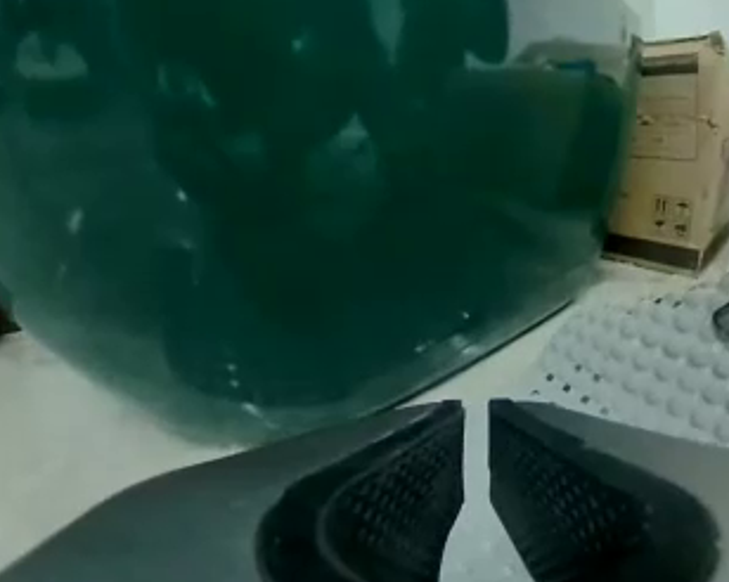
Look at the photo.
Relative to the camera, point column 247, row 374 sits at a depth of 317 millimeters.
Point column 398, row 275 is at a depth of 347 millimeters.
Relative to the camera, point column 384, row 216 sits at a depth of 307 millimeters.
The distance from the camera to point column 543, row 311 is 548 millimeters.
